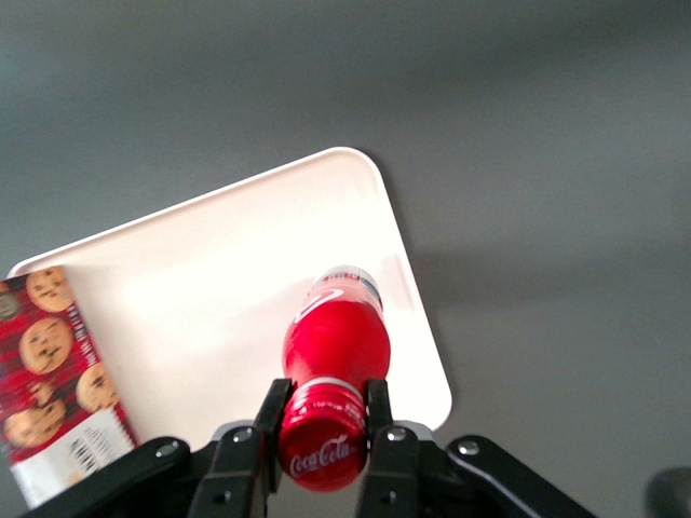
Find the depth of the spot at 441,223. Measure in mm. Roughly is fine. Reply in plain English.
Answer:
The estimated depth of the spot at 441,223 from the camera is 338 mm.
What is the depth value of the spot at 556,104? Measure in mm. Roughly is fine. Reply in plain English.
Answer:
The spot at 556,104 lies at roughly 314 mm from the camera.
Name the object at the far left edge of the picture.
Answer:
It is a red package with pictures of chocolate chip cookies on it.
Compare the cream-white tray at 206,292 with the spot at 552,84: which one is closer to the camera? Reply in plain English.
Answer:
Checking the cream-white tray at 206,292 against the spot at 552,84, the one with less depth is the spot at 552,84.
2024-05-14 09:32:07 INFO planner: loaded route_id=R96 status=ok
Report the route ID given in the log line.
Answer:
R96
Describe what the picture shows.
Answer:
A black gripper holds a red Coca-Cola bottle over a cream-white tray on a grey surface, with a red cookie package at the left.
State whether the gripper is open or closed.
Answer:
Partly open, around an object
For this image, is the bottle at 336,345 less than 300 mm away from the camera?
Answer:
yes
